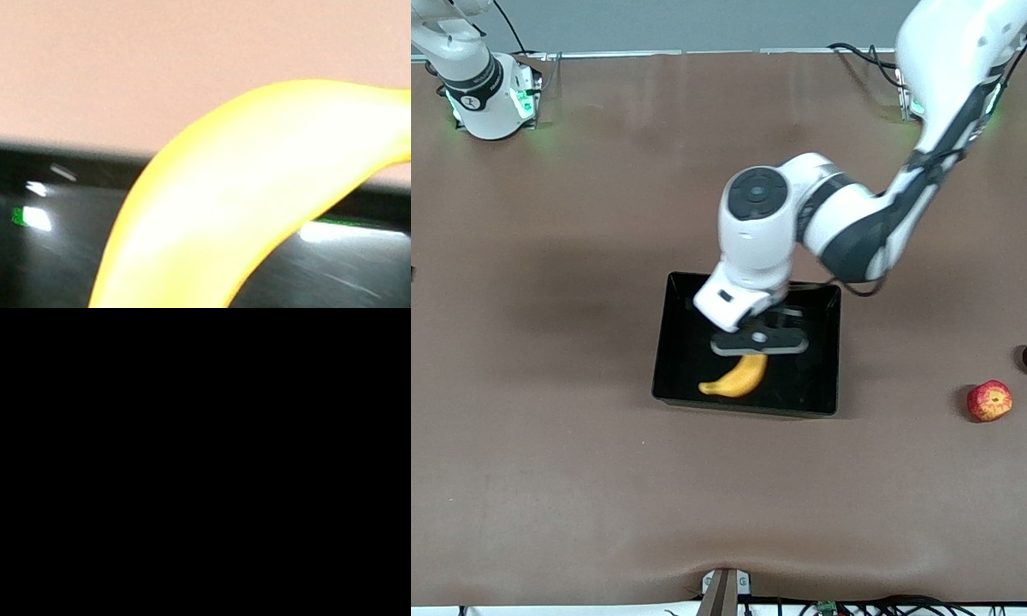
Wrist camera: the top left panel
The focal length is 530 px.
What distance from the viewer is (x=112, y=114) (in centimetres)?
33.9

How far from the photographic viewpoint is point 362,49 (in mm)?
350

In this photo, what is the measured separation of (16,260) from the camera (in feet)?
1.050

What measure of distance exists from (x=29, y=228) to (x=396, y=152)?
256mm

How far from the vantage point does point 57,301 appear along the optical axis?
316mm

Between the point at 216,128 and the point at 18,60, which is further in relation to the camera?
the point at 18,60

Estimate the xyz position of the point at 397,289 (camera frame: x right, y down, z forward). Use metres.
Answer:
(0.119, 0.084, 0.323)

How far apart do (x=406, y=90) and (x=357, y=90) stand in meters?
0.014

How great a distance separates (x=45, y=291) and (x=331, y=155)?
24.8 cm

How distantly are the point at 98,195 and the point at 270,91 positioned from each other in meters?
0.218

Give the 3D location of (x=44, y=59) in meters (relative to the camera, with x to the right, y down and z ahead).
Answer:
(-0.105, -0.061, 0.345)

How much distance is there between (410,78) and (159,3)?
16.7cm

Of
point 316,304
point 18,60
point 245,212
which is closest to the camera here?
point 245,212

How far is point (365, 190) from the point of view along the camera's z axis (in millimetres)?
264

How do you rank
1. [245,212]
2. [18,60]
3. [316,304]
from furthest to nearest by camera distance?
[18,60]
[316,304]
[245,212]

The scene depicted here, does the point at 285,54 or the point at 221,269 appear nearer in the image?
the point at 221,269

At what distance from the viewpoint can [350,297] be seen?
1.052 feet

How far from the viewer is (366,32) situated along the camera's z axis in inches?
13.86

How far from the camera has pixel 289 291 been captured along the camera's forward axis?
32.0 centimetres

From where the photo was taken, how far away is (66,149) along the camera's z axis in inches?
9.76

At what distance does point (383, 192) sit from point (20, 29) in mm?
246

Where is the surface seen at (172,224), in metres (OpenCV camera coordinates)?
(-0.007, 0.016, 0.118)

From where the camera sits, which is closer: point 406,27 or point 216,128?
point 216,128
